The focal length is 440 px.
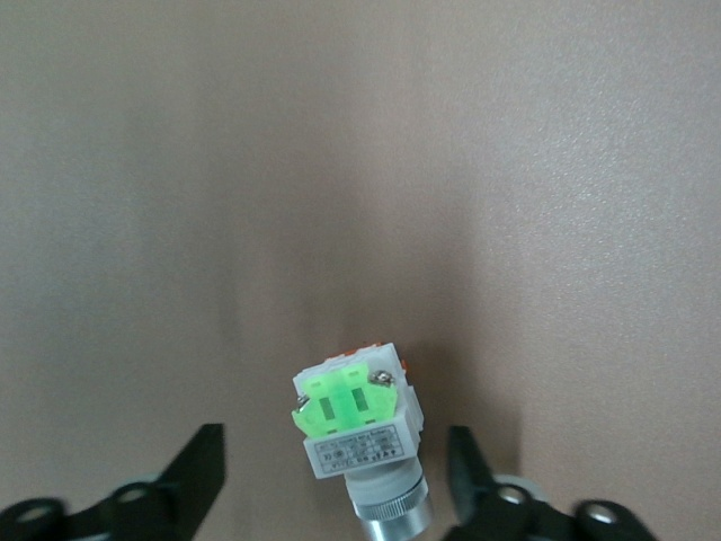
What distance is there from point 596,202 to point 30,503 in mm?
178

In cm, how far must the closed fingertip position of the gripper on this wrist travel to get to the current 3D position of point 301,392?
3.4

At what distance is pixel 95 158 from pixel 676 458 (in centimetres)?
25.1

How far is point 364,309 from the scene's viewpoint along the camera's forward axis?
0.544 ft

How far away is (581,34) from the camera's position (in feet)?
0.463

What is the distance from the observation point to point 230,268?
0.176 meters

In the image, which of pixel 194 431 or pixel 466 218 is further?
pixel 194 431

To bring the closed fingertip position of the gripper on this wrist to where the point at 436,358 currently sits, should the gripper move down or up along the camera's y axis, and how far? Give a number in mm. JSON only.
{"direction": "up", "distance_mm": 31}

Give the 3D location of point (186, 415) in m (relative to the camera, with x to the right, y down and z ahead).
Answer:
(-0.077, 0.060, 0.188)

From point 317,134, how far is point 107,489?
186 mm

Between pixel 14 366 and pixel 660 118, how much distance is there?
28.5 centimetres

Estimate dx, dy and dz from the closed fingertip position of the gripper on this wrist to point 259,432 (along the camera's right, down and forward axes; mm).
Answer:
(-33, 3, 16)

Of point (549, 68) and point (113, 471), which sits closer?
point (549, 68)

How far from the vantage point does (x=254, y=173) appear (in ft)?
0.558

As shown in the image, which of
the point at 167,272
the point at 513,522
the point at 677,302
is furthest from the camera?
the point at 167,272

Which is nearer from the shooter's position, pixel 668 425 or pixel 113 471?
pixel 668 425

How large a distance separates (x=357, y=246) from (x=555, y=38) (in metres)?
0.096

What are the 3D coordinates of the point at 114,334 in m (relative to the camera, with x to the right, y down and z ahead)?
(-0.110, 0.026, 0.192)

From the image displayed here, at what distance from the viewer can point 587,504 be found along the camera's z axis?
103 mm

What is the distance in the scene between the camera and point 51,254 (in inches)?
7.66

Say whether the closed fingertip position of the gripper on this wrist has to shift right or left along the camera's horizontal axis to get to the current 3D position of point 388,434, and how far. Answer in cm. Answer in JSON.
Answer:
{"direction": "right", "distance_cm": 1.8}

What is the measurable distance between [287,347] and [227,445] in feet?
0.173

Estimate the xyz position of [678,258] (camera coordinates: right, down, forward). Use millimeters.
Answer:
(103, -5, 141)

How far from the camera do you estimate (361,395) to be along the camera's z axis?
13.7 centimetres

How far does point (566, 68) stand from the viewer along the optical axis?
14.3 centimetres

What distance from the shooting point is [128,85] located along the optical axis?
17.8 centimetres

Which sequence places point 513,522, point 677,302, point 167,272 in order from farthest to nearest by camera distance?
point 167,272
point 677,302
point 513,522
